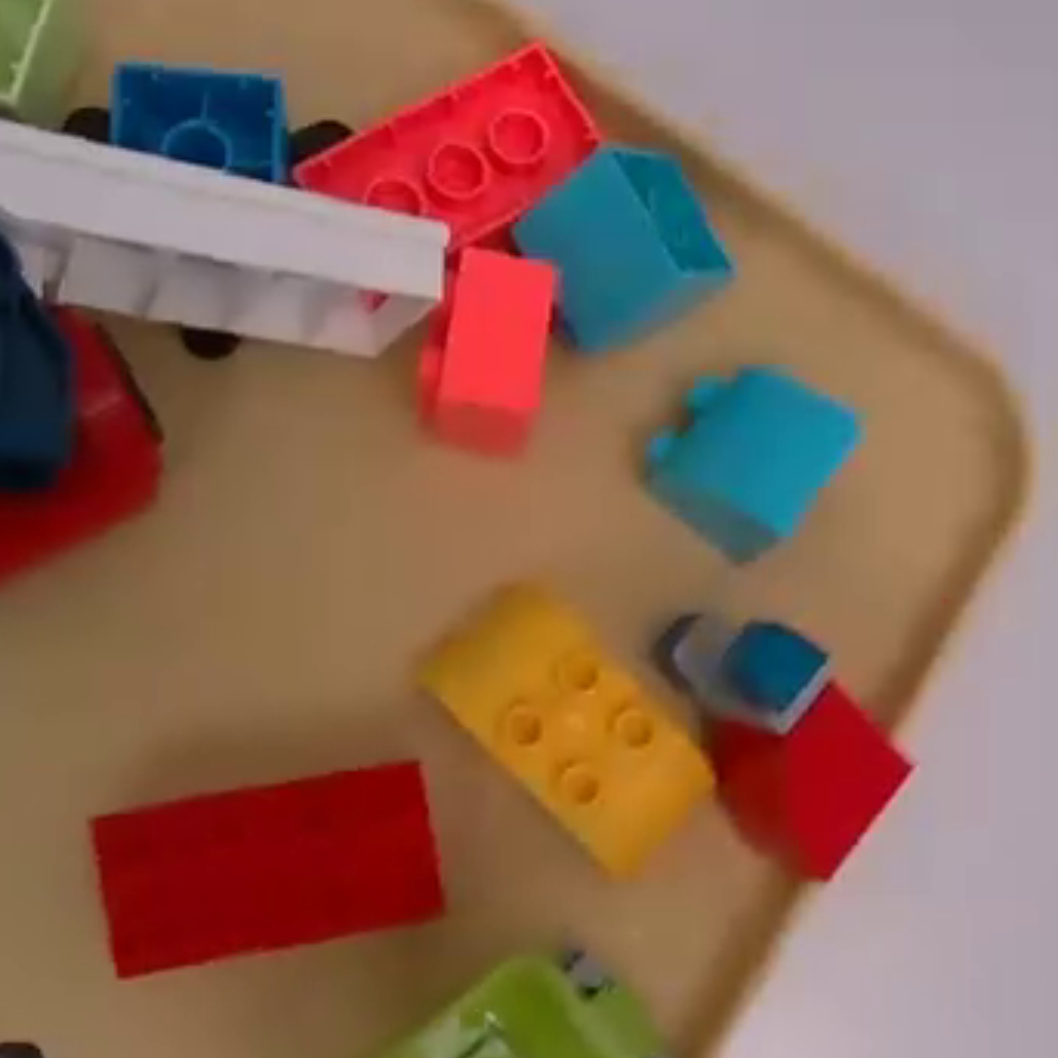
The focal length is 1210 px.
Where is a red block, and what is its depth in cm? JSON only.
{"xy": [288, 865], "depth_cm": 23.9}
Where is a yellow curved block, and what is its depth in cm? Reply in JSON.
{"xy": [522, 673], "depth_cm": 25.0}
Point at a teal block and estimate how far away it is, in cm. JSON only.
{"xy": [630, 242], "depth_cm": 25.0}
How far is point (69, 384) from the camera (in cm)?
20.7
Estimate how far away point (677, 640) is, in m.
0.272
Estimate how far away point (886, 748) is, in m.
0.245
